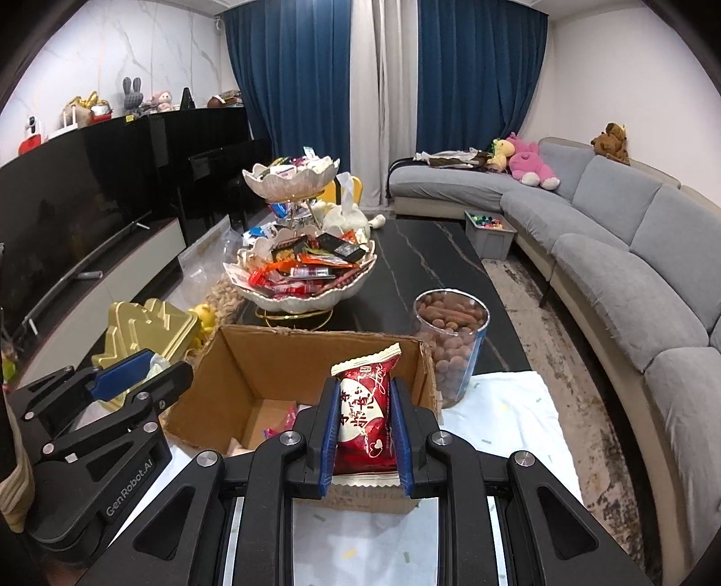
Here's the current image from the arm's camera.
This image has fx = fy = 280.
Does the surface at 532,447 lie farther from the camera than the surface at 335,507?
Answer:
yep
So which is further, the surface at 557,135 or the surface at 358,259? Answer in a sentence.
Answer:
The surface at 557,135 is further away.
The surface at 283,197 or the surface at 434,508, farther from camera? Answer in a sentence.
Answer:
My answer is the surface at 283,197.
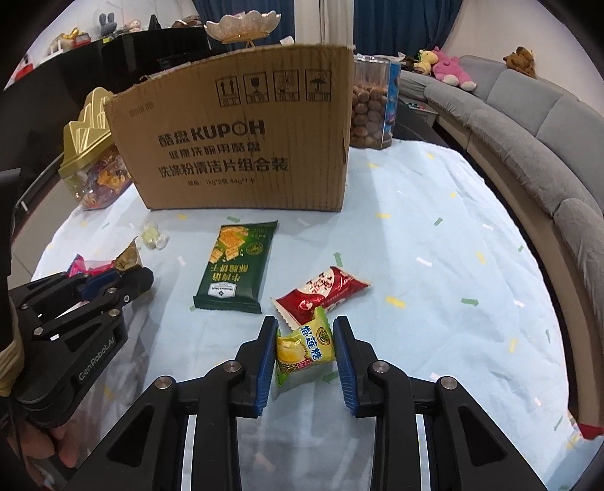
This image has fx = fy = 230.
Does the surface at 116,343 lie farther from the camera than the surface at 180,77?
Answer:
nope
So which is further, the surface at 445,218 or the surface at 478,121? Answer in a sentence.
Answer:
The surface at 478,121 is further away.
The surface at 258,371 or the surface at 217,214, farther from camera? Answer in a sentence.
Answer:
My answer is the surface at 217,214.
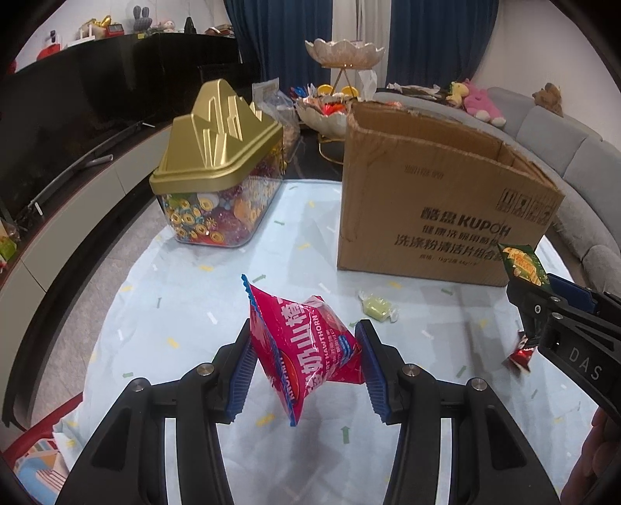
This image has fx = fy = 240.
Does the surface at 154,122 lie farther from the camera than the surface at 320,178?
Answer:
yep
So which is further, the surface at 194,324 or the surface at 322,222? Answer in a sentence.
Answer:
The surface at 322,222 is further away.
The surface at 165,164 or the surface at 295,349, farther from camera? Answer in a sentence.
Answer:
My answer is the surface at 165,164.
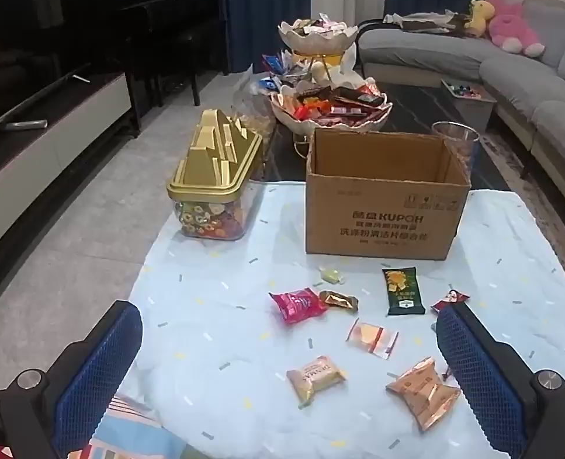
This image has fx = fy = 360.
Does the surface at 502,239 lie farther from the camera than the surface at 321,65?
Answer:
nope
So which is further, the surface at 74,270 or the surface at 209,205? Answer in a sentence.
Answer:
The surface at 74,270 is further away.
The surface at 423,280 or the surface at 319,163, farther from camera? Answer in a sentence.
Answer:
My answer is the surface at 319,163.
